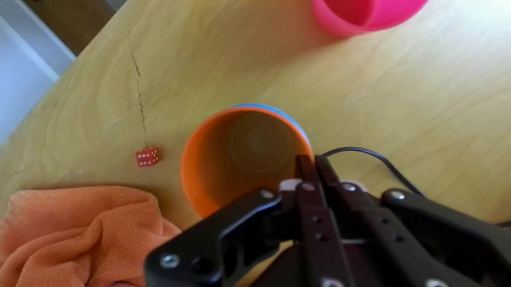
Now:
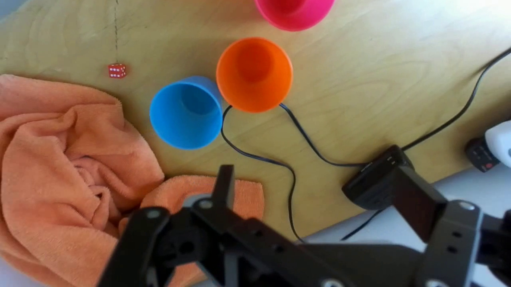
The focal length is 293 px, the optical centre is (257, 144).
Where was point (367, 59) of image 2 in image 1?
[483, 62]
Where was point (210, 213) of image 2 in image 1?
on the gripper
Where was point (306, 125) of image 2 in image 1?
[416, 176]
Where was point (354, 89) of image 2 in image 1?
[475, 108]
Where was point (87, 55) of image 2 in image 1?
[111, 146]
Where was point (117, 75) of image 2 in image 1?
[148, 162]
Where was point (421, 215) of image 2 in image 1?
on the gripper
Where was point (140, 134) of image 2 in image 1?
hidden
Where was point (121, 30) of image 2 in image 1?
[147, 106]
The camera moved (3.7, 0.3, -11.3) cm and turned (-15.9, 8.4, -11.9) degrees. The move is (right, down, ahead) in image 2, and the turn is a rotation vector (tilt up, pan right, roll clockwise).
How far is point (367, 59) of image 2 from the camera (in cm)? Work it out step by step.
Same point in image 1: (483, 62)
Lens distortion: small
With the camera's turn undone = (483, 62) rotated by (15.9, -8.4, 11.9) degrees = (458, 26)
Shift in x = 458 - 367 = 91 px
Pixels from centre = 458 - 257 = 201 px
Depth = (focal length × move right - pixels from centre × move ahead) / shift = (293 × 3.7 - 201 × (-11.3)) / 91 = (1084.1 - (-2271.3)) / 91 = 3355.4 / 91 = 36.9 cm
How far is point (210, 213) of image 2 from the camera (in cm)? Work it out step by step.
Same point in image 1: it moves with the camera, so can't triangulate
Estimated depth ≈ 10.9 cm
